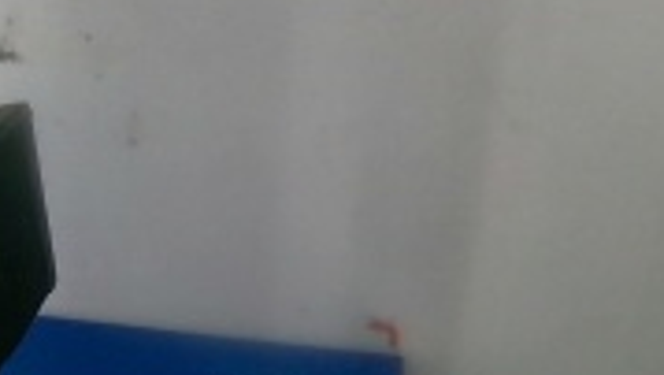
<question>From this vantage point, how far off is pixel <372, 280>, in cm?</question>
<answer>24.1 cm</answer>
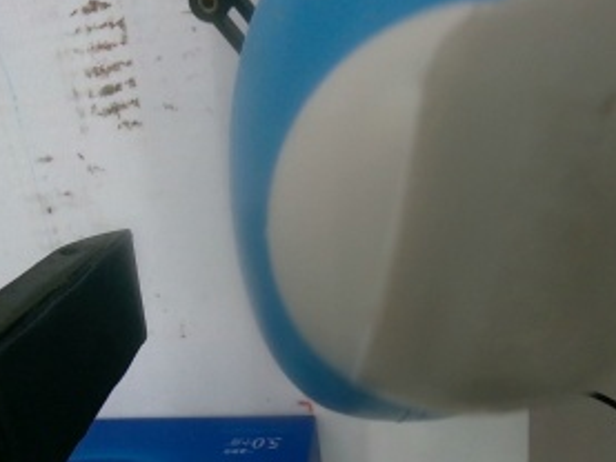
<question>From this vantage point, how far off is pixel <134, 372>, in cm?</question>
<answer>32.8 cm</answer>
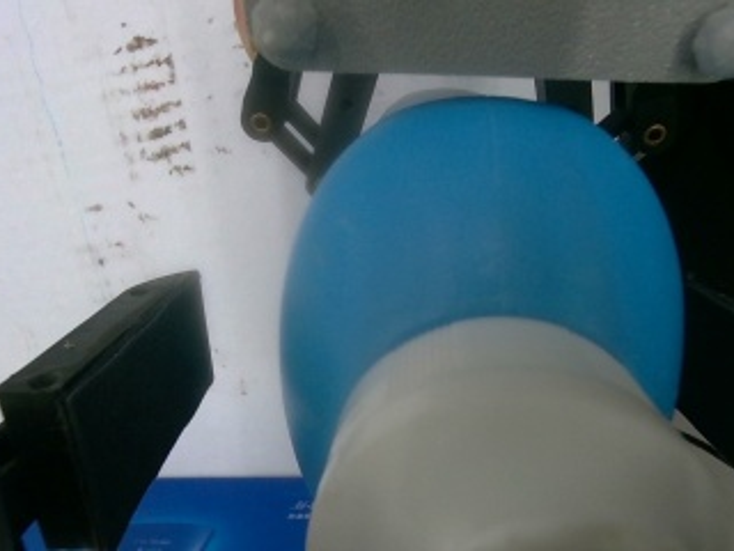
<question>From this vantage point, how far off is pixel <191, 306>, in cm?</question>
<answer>9.2 cm</answer>
